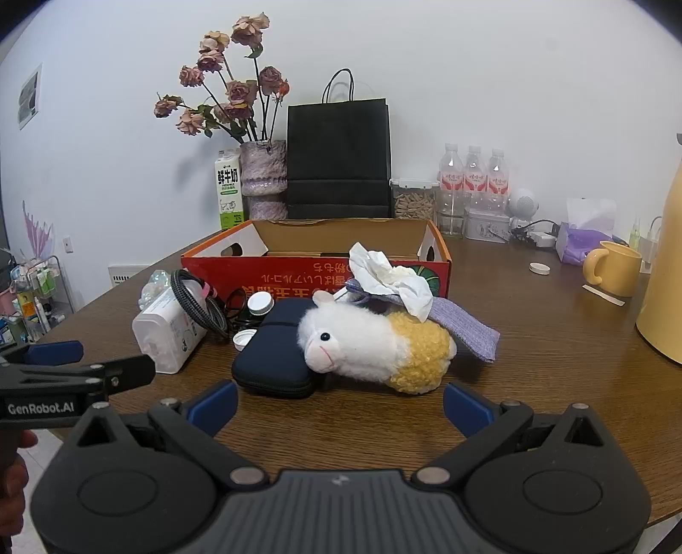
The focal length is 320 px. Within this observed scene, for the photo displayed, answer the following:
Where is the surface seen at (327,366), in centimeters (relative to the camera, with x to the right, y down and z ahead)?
(-1.0, 4.2, 22.0)

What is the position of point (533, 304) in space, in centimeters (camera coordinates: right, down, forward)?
(26.5, -0.3, 38.3)

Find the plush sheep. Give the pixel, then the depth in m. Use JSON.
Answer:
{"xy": [374, 344], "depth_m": 0.223}

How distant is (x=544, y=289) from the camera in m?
0.426

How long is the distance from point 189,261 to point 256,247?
0.199 meters

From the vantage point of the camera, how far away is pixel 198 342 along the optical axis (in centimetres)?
30.5

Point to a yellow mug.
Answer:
(614,266)

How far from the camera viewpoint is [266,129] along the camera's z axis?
71.2cm

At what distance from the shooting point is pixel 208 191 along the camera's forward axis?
93.1cm

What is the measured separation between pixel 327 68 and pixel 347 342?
82.9 centimetres

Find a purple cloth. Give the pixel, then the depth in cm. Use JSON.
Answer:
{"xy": [464, 330], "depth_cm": 23.9}

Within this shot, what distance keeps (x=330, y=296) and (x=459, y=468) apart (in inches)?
7.78

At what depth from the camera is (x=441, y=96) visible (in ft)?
2.194

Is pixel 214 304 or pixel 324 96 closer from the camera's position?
pixel 214 304

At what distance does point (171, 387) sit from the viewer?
25.7cm

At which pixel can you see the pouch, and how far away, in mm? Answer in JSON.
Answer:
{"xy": [273, 354], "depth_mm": 259}

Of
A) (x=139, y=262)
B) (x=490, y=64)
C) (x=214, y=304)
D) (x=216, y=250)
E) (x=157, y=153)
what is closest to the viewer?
(x=214, y=304)

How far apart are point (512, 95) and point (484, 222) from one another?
0.390 m

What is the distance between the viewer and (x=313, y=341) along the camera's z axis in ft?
0.738

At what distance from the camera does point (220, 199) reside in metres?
0.821

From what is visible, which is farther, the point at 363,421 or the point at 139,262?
the point at 139,262
